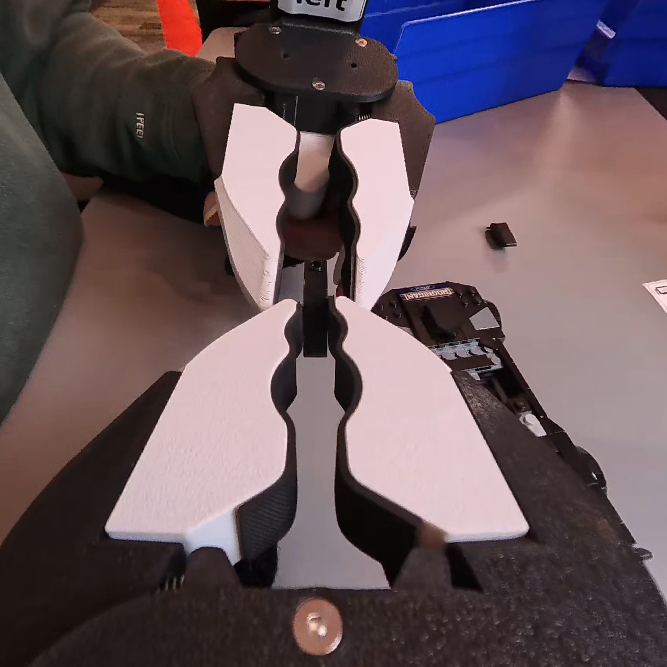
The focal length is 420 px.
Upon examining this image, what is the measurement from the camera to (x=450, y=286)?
0.837 ft

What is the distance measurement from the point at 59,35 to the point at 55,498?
37.2 centimetres

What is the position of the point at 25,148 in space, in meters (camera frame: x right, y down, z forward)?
(-0.182, -0.109, 0.242)

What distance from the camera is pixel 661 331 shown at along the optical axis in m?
0.28

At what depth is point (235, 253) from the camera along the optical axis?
144 millimetres

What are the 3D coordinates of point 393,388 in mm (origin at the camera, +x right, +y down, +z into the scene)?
(13, 12, 91)

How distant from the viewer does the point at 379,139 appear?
173 mm

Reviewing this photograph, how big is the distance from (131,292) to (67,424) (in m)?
0.10

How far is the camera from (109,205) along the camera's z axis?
0.34 meters

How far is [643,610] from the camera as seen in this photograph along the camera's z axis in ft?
0.18

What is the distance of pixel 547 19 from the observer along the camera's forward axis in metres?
0.42

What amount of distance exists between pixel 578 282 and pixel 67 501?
32.4cm

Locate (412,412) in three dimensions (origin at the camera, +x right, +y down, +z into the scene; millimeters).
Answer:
(16, 16, 86)

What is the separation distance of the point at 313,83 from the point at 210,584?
7.32 inches

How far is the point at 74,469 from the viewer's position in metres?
0.07

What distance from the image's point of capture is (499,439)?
0.08 m
